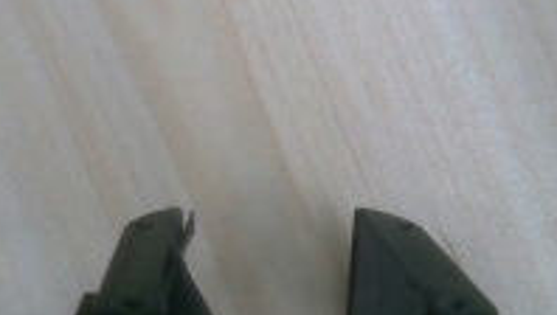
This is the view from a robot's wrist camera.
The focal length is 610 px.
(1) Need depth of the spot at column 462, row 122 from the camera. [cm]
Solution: Looking through the camera, the spot at column 462, row 122 is about 12.7 centimeters away.
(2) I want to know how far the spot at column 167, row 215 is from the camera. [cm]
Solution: The camera sees the spot at column 167, row 215 at a depth of 11.3 centimeters.
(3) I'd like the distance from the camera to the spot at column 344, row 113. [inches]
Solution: The spot at column 344, row 113 appears at a camera distance of 5.0 inches.
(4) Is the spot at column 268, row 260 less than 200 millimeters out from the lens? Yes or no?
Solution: Yes
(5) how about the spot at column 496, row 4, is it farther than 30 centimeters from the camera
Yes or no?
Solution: No
